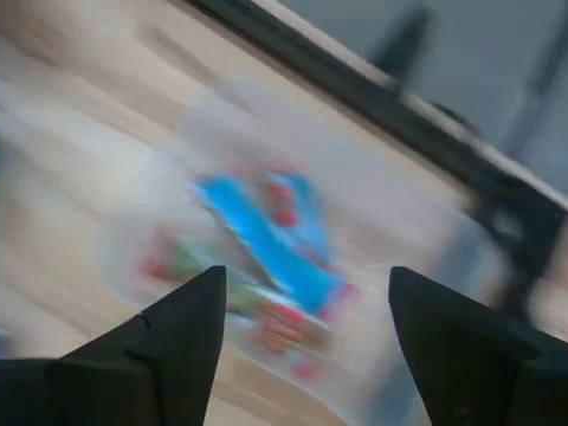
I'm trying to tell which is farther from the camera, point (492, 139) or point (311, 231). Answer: Of point (492, 139) and point (311, 231), the more remote from the camera is point (492, 139).
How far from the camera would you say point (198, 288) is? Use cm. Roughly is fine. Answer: The depth of point (198, 288) is 9 cm.
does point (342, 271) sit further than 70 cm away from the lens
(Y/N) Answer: N
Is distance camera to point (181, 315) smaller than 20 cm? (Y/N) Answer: Y
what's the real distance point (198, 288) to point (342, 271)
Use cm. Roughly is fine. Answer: distance from point (198, 288) to point (342, 271) is roughly 22 cm
